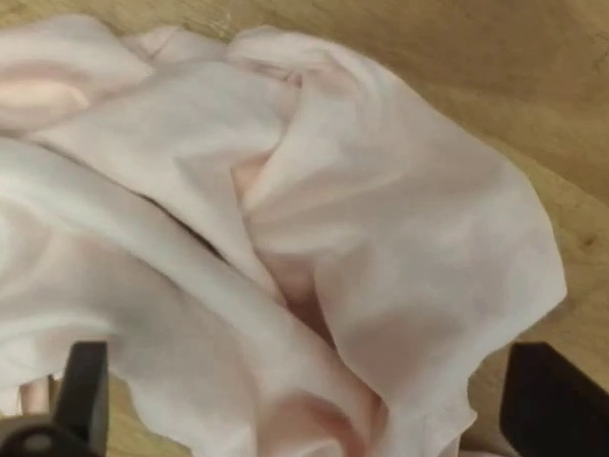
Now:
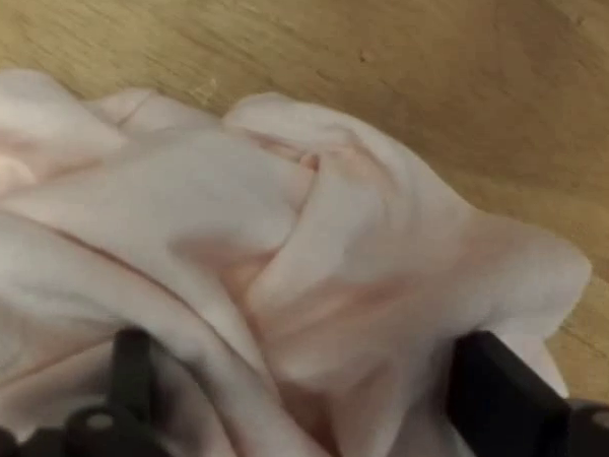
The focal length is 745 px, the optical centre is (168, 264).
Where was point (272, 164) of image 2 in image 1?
[270, 82]
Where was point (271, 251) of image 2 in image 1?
[266, 153]
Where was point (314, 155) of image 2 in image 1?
[298, 74]
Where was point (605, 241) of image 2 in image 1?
[551, 137]
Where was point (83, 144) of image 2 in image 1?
[126, 71]
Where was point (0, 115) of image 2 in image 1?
[62, 50]
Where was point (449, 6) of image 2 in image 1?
out of view
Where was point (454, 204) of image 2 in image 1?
[414, 109]
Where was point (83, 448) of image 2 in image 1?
on the gripper
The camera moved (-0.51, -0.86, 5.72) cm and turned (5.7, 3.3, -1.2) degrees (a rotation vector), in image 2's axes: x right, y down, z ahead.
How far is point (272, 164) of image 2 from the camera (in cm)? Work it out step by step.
Match in image 1: (270, 82)
Lens distortion: small
Without the rotation = (270, 82) rotated by (-5.7, -3.3, 1.2) degrees = (228, 161)
Shift in x = 228 - 272 = -44 px
Pixels from centre = 228 - 168 = 60 px
Depth = (focal length * move right - pixels from centre * move ahead) / shift = (745 * (-0.51) - 60 * 5.72) / (-44) = (-379.95 - 343.2) / (-44) = -723.15 / (-44) = 16.4 cm
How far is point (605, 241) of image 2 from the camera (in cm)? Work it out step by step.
Match in image 1: (551, 137)
Lens distortion: small
Without the rotation = (551, 137) rotated by (-5.7, -3.3, 1.2) degrees = (496, 222)
Shift in x = 496 - 605 = -109 px
Pixels from centre = 496 - 168 = 328 px
Depth = (focal length * move right - pixels from centre * move ahead) / shift = (745 * (-0.51) - 328 * 5.72) / (-109) = (-379.95 - 1876.16) / (-109) = -2256.11 / (-109) = 20.7 cm
